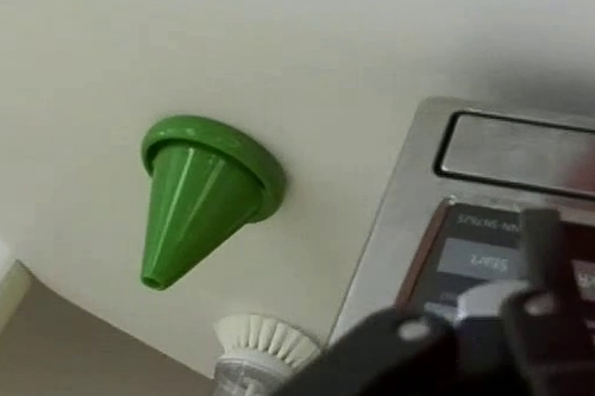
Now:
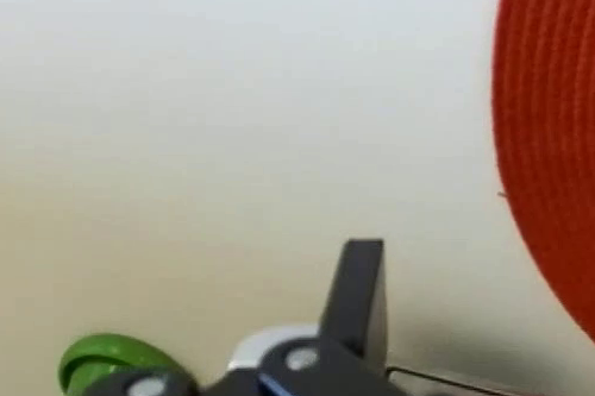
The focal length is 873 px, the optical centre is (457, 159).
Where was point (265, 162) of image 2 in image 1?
out of view
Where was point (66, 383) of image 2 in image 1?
[149, 165]
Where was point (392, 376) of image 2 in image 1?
[457, 119]
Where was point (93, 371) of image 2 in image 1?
[175, 154]
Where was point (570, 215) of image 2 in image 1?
out of view
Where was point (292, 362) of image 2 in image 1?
on the gripper
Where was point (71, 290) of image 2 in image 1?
[130, 72]
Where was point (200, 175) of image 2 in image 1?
out of view
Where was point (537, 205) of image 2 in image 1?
out of view
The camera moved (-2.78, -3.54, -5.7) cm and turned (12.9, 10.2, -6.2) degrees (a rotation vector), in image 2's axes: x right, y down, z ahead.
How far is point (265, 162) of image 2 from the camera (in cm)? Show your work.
In image 1: out of view, so can't triangulate
Estimated depth ~ 33.7 cm
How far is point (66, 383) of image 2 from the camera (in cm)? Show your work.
In image 1: (149, 165)
Lens distortion: small
Corrected for the turn = (149, 165) rotated by (-12.9, -10.2, 6.2) degrees = (-60, 328)
Shift in x = -60 - 66 = -126 px
Pixels from centre = -60 - 457 = -517 px
Depth = (focal length * move right - pixels from centre * move ahead) / shift = (873 * (-2.78) - (-517) * (-5.7)) / (-126) = (-2426.94 - 2946.9) / (-126) = -5373.84 / (-126) = 42.6 cm
